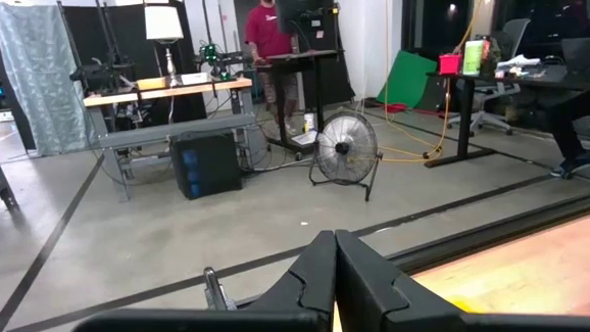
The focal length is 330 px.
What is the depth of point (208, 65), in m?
2.893
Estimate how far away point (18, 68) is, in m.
3.355
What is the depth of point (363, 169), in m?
2.284
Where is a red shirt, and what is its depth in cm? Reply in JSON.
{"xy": [264, 35], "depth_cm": 299.2}
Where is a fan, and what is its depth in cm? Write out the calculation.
Location: (346, 154)
Edges: (338, 184), (359, 115)
Apparent span = √((359 - 338)² + (184 - 115)²) = 72 px
True span ≈ 51.9 cm
Depth = focal length · true span / apparent span = 330 · 51.9 / 72 = 237.9 cm
